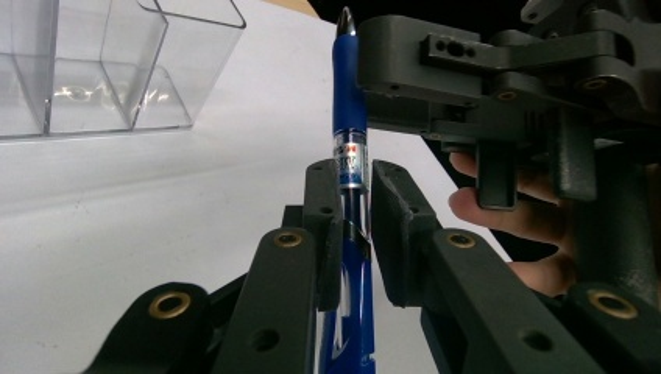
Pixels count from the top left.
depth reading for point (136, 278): 16.4 cm
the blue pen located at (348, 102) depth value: 10.4 cm
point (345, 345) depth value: 8.1 cm
